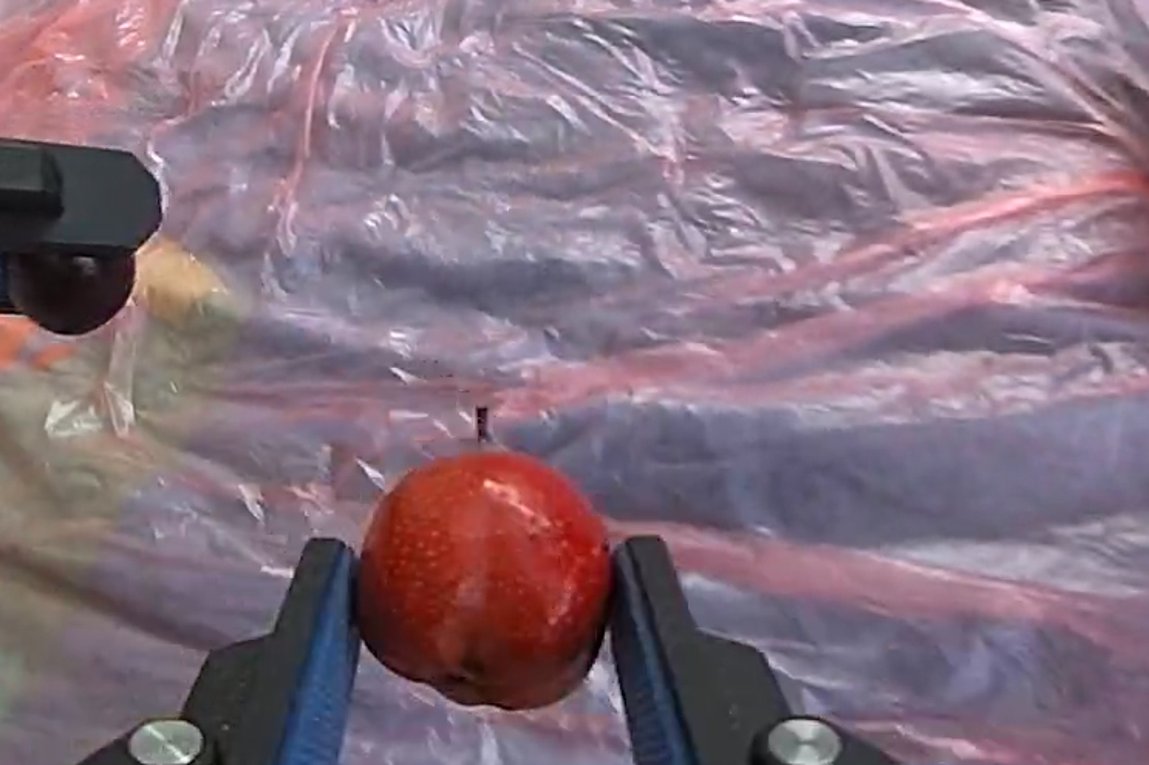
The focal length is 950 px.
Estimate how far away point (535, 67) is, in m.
0.280
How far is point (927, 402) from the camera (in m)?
0.174
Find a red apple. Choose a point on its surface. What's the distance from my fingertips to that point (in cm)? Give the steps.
Where the fingertips would meet: at (488, 578), depth ≈ 12.9 cm
Red apple: at (487, 560), depth ≈ 10.6 cm
Ahead = object depth − fingertip depth = 10.6 − 12.9 = -2.3 cm
Right of the fingertips ≈ 0.0 cm
Down from the fingertips ≈ -0.9 cm
Distance = √(ahead² + right² + down²) = √((-2.3)² + 0.0² + (-0.9)²) = 2.5 cm
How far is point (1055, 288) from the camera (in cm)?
18.5
